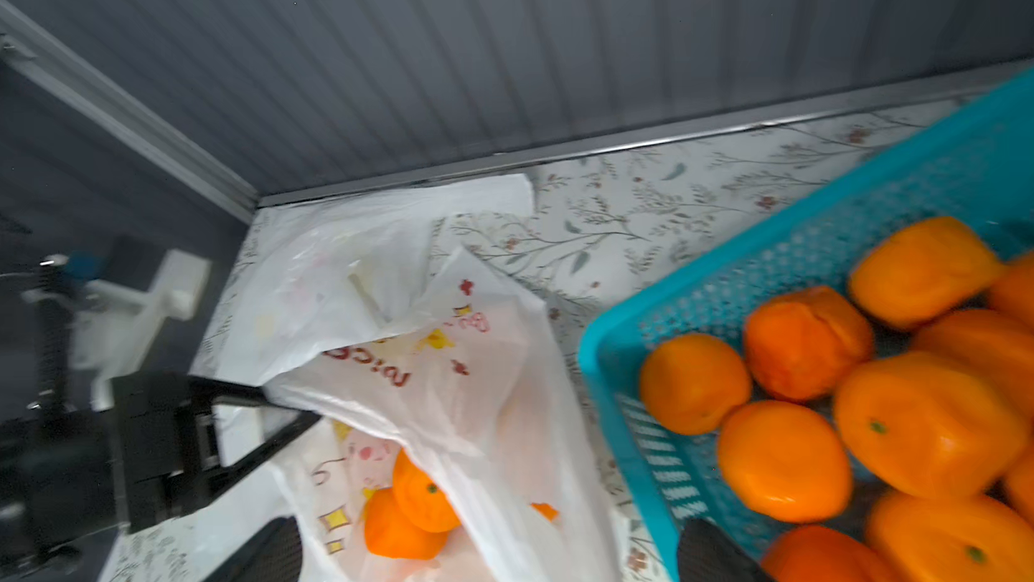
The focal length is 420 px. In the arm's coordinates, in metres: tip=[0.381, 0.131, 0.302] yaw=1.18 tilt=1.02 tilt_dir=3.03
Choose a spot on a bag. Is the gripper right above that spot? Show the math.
Bag: pixel (464, 358)
Going straight down, the gripper lands at: (644, 549)
Error right in the picture ~ -0.111 m
Error up in the picture ~ 0.127 m
Picture right, in the arm's axes = (cos(yaw), sin(yaw)) = (cos(1.18), sin(1.18)) = (0.381, 0.925)
Picture up, in the arm's axes = (-sin(yaw), cos(yaw)) = (-0.925, 0.381)
Move = error right * picture right + error up * picture up = -0.111 * (0.381, 0.925) + 0.127 * (-0.925, 0.381) = (-0.160, -0.054) m
Target = tip + move = (0.381, 0.131) + (-0.160, -0.054) = (0.221, 0.077) m
Distance to move = sqrt((-0.160)**2 + (-0.054)**2) = 0.169 m
Lined up (within 0.02 m)? 0.169 >= 0.02, so no
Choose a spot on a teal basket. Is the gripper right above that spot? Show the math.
Teal basket: pixel (755, 247)
Going straight down, the gripper lands at: (644, 549)
Error right in the picture ~ 0.110 m
Error up in the picture ~ 0.164 m
Picture right, in the arm's axes = (cos(yaw), sin(yaw)) = (cos(1.18), sin(1.18)) = (0.381, 0.925)
Picture up, in the arm's axes = (-sin(yaw), cos(yaw)) = (-0.925, 0.381)
Move = error right * picture right + error up * picture up = 0.110 * (0.381, 0.925) + 0.164 * (-0.925, 0.381) = (-0.110, 0.164) m
Target = tip + move = (0.381, 0.131) + (-0.110, 0.164) = (0.271, 0.295) m
Distance to move = sqrt((-0.110)**2 + 0.164**2) = 0.197 m
Lined up (within 0.02 m)? 0.197 >= 0.02, so no
